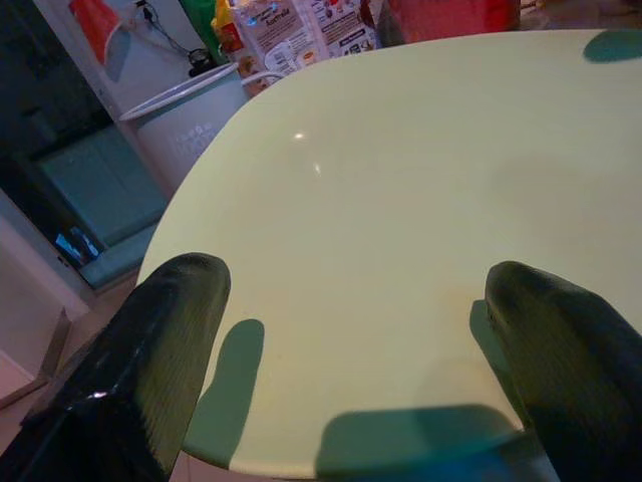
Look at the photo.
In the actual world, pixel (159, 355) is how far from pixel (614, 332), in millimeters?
approx 74 mm
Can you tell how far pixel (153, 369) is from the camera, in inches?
About 2.5 in from the camera.
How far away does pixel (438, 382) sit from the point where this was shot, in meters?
Around 0.099 m.
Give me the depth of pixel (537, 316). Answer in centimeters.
It's about 7.9 cm away.
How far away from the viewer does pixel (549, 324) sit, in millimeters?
About 75 mm from the camera.
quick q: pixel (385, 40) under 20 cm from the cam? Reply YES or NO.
NO.
